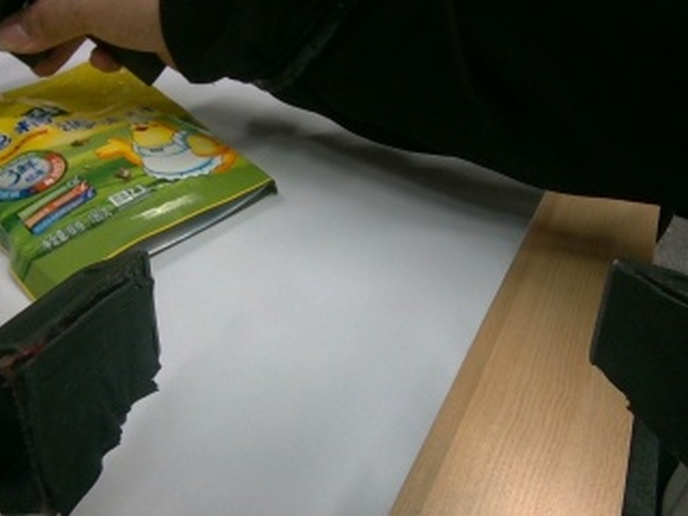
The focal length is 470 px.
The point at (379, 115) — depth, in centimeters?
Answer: Around 24.7 centimeters.
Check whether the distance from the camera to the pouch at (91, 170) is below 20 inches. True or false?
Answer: True.
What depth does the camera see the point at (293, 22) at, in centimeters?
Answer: Around 22.7 centimeters.
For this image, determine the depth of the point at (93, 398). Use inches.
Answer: Around 2.7 inches.
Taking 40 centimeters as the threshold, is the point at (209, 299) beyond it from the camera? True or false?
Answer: False.
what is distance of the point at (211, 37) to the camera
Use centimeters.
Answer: Around 23.7 centimeters.
